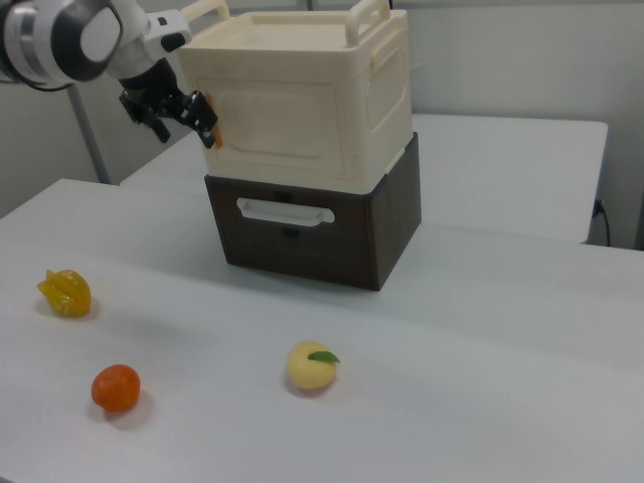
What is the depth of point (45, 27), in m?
0.699
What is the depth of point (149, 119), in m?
0.960
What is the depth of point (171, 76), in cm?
89.2
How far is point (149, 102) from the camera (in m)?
0.889
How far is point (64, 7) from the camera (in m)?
0.707
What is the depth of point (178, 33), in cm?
83.8
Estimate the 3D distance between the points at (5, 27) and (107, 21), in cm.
11.6
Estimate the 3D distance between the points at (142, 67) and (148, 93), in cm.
4.5
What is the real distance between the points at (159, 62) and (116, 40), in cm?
11.8
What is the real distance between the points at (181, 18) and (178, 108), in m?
0.129
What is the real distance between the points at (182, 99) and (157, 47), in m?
0.091
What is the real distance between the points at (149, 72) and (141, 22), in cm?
7.3
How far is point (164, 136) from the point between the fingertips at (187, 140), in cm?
4.3
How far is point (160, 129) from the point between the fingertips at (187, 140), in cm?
4.8
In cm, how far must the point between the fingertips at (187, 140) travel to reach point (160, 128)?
4.9
